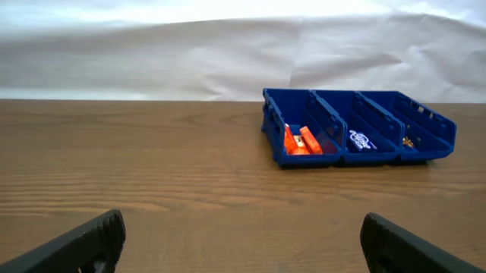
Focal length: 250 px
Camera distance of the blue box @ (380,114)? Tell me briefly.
Roughly 429 mm.
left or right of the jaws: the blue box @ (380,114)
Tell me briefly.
Right, as far as I can tell.
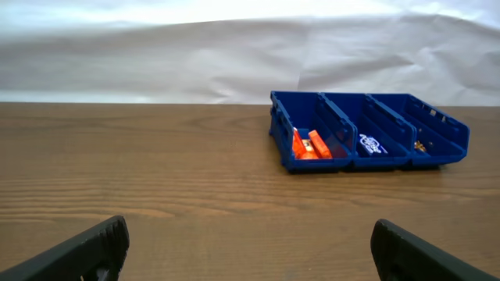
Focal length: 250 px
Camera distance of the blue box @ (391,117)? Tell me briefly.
Roughly 429 mm.
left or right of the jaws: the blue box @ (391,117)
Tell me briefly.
Right, as far as I can tell.
